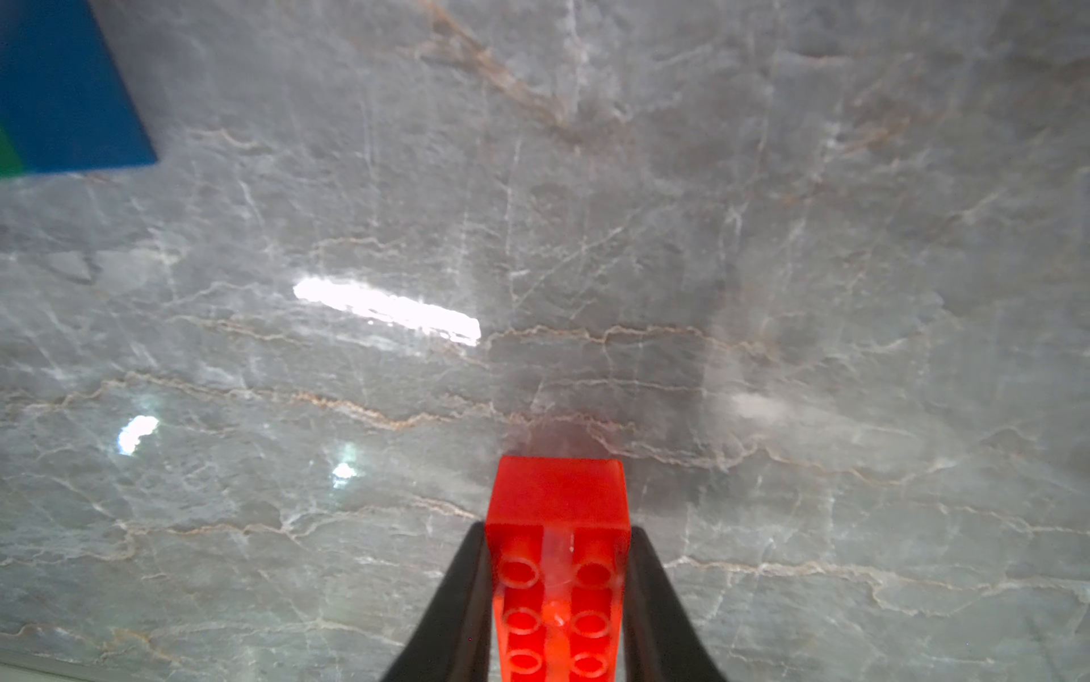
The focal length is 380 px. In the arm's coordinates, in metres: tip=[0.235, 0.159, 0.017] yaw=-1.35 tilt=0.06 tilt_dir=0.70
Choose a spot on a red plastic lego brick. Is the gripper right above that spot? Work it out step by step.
Red plastic lego brick: pixel (558, 529)
Where the gripper would land: (557, 549)
Offset right in the picture ≈ 0.000 m
Offset up in the picture ≈ 0.014 m
Picture right, in the arm's axes = (cos(yaw), sin(yaw)) = (cos(-1.35), sin(-1.35)) = (0.219, -0.976)
Picture up, in the arm's axes = (-sin(yaw), cos(yaw)) = (0.976, 0.219)
Move = offset right * picture right + offset up * picture up = 0.000 * (0.219, -0.976) + 0.014 * (0.976, 0.219) = (0.014, 0.003) m
New position = tip + move = (0.235, 0.159) + (0.014, 0.003) = (0.249, 0.162) m
Length of the move = sqrt(0.014^2 + 0.003^2) = 0.014 m
Lined up (within 0.02 m)? 0.014 < 0.02, so yes
